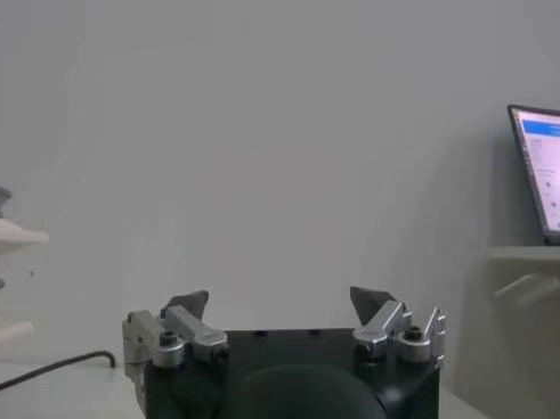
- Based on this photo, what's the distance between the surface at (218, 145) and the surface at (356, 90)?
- 25.5 centimetres.
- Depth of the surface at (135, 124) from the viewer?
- 58.7 centimetres.
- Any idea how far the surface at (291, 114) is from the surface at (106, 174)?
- 31.0 centimetres.
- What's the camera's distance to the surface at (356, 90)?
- 64.9 centimetres.
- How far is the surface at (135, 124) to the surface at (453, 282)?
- 58.4 centimetres.
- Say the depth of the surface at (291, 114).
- 62.8 centimetres.
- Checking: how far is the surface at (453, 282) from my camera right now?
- 63.7 centimetres.
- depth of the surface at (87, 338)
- 55.3 centimetres.
